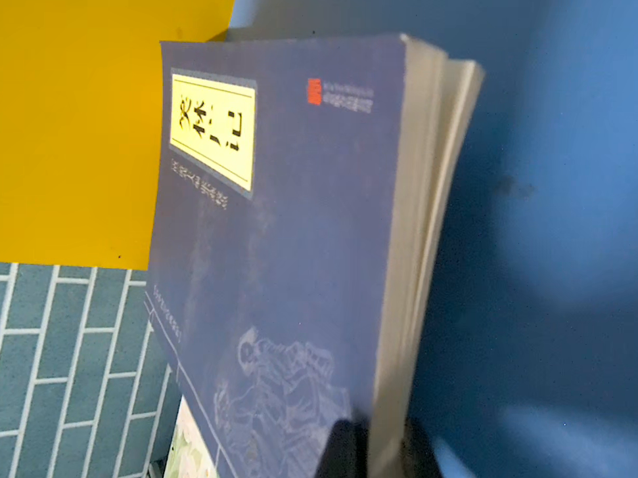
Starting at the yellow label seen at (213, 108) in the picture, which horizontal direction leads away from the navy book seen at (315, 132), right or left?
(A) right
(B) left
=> B
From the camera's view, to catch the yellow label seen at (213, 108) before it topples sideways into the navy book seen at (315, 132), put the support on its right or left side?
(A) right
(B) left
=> A
